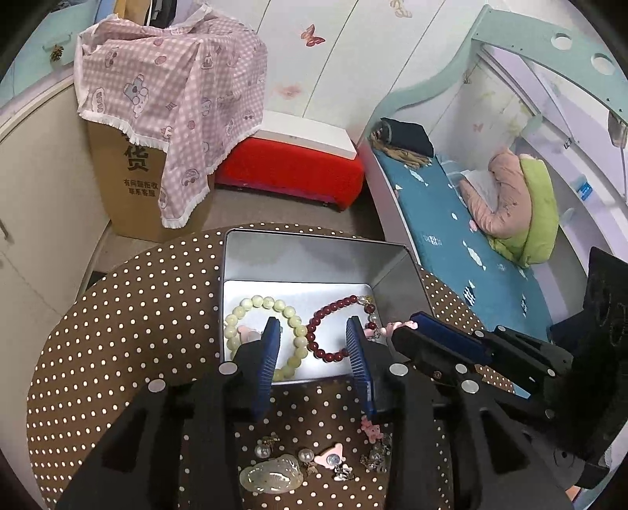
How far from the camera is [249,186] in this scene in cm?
121.4

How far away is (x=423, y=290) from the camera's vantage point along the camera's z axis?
17.1 cm

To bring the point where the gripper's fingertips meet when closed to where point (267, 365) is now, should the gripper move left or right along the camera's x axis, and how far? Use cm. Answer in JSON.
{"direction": "left", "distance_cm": 1.8}

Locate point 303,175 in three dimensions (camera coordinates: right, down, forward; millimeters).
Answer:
(-57, -446, 1181)

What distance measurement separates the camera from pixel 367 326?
21.1 cm

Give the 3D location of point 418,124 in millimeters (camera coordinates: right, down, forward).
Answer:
(659, -881, 1255)

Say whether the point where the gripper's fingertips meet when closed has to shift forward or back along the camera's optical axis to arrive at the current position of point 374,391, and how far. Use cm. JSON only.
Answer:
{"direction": "back", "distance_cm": 6.2}

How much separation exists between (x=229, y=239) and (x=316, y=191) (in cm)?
119.0

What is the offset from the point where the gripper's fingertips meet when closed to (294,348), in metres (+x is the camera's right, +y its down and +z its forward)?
(-0.015, 0.031, 0.048)

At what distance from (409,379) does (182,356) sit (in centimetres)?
15.4

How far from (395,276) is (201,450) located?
191 millimetres

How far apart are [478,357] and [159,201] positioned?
0.79 meters

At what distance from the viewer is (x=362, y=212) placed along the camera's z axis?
150.5 centimetres

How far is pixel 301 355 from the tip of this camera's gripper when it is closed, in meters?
0.06

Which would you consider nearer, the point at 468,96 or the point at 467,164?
the point at 468,96

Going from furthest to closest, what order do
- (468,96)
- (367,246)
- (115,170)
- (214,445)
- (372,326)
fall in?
(468,96), (115,170), (372,326), (367,246), (214,445)

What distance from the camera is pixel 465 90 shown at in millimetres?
1004

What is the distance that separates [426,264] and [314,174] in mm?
720

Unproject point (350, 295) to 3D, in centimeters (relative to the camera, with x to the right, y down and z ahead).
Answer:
(3.3, 3.0, 22.2)

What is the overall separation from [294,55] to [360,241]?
129.5 centimetres

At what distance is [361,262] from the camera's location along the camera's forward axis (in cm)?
20.0

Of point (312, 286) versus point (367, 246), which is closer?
point (367, 246)

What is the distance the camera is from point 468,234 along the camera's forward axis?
1.03 meters

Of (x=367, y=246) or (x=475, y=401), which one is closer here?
(x=475, y=401)

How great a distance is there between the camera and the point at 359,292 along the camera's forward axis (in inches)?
9.07

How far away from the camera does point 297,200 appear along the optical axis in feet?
4.49

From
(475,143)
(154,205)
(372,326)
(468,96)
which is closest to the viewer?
(372,326)
